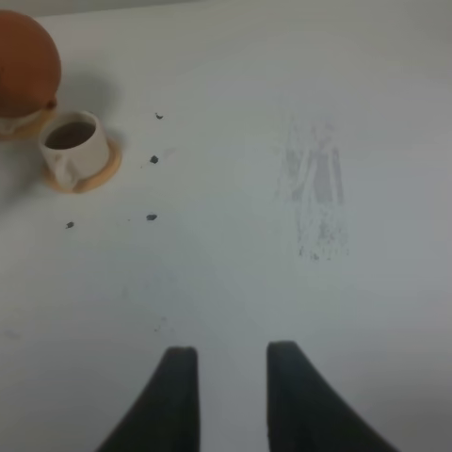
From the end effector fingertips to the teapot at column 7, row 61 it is 15 in.
